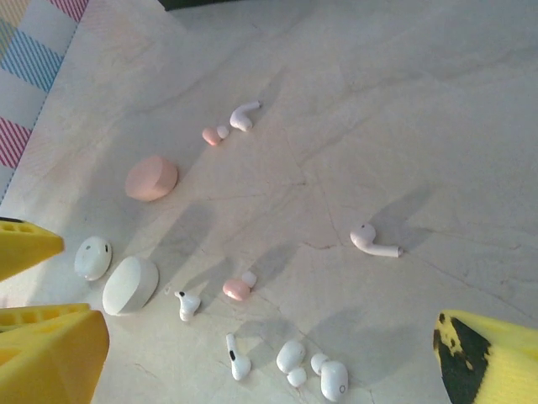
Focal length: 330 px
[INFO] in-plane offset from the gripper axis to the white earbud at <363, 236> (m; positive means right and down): +0.061, +0.039
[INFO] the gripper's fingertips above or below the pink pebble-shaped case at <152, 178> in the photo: below
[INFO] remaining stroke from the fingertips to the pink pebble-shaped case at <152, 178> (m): 0.235
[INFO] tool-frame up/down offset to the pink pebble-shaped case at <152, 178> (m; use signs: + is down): +0.050
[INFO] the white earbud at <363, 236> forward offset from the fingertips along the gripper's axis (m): 0.112
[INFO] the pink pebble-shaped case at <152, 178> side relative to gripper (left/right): left
